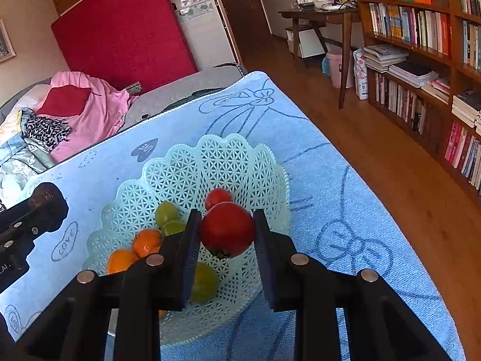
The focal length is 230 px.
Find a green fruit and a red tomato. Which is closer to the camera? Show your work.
Green fruit: pixel (205, 284), depth ≈ 15.9 cm
Red tomato: pixel (228, 227), depth ≈ 10.8 cm
Comparison: 10.8 < 15.9
Answer: red tomato
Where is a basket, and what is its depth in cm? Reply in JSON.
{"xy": [182, 177], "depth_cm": 27.7}
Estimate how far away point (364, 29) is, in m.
1.216
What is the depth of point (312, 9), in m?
1.534
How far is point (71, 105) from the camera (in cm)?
155.5
